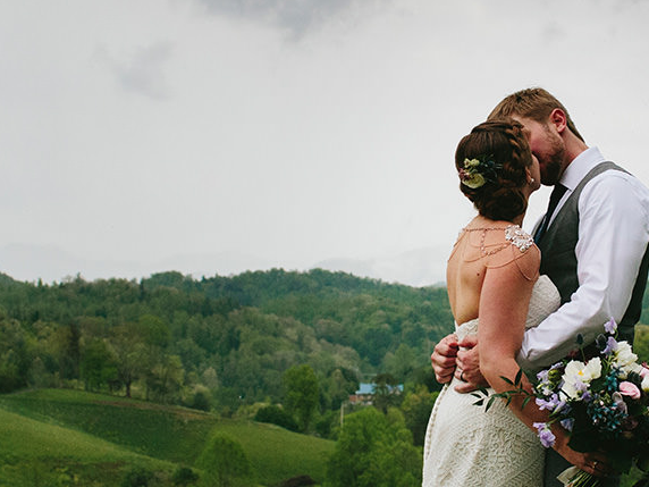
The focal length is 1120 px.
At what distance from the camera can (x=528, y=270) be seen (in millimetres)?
4456

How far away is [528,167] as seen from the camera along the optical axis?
458 cm

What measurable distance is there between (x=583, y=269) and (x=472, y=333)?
0.53 m

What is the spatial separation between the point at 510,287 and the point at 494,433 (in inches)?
26.1

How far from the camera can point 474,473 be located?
4.73 metres

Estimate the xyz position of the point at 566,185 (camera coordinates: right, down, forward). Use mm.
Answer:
(1049, -251, 4758)

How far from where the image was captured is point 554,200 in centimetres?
483

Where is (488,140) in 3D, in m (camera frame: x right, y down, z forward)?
(0.68, -0.42, 4.56)

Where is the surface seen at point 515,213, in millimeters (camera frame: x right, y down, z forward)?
(799, -122, 4614)

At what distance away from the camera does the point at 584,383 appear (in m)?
4.07

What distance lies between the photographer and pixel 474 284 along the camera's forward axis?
15.1 ft

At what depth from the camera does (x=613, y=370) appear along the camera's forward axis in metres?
4.11

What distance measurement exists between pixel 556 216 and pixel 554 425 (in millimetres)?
956

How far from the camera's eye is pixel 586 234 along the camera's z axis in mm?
4440

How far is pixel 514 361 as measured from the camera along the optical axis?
173 inches

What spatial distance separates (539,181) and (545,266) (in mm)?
372
